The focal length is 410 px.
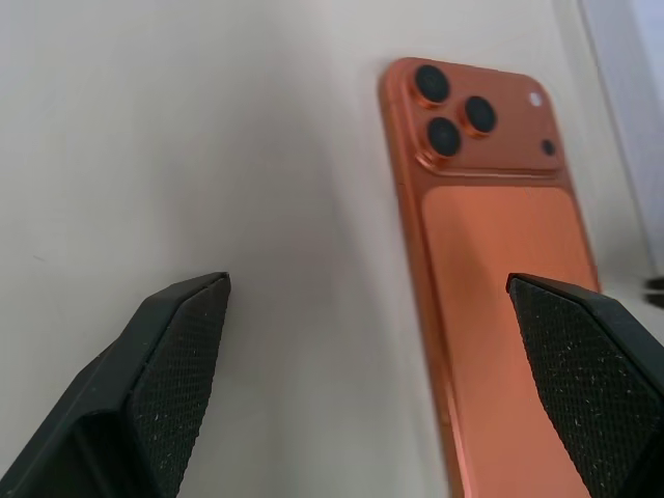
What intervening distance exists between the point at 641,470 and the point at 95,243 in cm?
11.0

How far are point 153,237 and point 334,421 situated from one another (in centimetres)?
6.4

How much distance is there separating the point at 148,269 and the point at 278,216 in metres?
0.03

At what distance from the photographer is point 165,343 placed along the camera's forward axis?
66mm

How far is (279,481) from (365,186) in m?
0.08

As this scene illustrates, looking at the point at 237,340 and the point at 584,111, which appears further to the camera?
the point at 584,111

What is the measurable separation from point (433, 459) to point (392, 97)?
10.5cm

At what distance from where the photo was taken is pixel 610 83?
0.610ft

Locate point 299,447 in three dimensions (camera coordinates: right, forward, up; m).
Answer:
(-0.008, 0.098, -0.047)

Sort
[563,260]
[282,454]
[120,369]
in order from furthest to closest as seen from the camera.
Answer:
[563,260]
[282,454]
[120,369]

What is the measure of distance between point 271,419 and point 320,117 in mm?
83

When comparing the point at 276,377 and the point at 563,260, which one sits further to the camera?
the point at 563,260

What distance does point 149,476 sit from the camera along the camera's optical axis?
6.1cm

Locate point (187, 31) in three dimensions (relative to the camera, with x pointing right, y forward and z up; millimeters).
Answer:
(-39, 108, 59)

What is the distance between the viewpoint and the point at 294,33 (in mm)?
122

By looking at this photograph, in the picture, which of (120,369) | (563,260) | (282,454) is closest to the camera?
(120,369)

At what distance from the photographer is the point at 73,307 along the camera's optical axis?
87mm

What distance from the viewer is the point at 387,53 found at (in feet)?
0.44

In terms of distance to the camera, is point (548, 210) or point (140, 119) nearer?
point (140, 119)

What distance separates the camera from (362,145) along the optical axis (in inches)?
4.90

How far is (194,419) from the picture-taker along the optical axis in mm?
76

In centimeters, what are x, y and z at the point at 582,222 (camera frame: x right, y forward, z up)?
(9.1, 14.7, 1.0)

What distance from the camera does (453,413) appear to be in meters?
0.11
